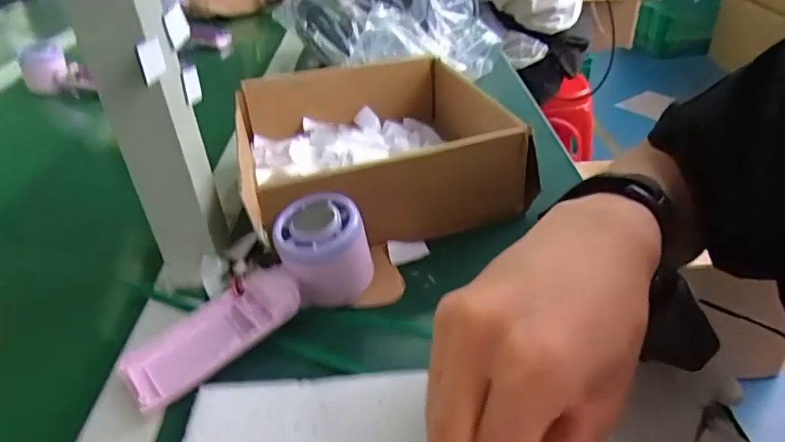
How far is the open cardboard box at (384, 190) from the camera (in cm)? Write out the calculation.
Opposite edges: (238, 170), (532, 135)
Physical span ≈ 25.7 cm
Apparent span = sqrt((532 - 238)^2 + (170 - 135)^2) = 296 px
Focal length ≈ 540 px
Distance = focal length * physical span / apparent span = 540 * 25.7 / 296 = 46.9 cm
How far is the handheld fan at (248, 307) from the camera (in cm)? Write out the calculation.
Opposite edges: (118, 365), (365, 229)
Physical span ≈ 17.6 cm
Apparent span = sqrt((365 - 118)^2 + (365 - 229)^2) = 282 px
Distance = focal length * physical span / apparent span = 540 * 17.6 / 282 = 33.7 cm
